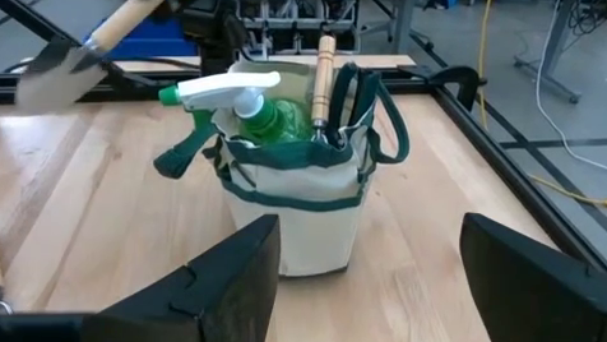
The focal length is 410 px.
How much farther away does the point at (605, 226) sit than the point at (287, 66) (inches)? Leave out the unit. 49.8
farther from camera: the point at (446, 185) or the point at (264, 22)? point at (264, 22)
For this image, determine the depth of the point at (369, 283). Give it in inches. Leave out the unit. 15.0
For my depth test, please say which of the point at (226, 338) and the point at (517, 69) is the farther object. point at (517, 69)
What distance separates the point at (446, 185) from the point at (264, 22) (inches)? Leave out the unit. 74.2
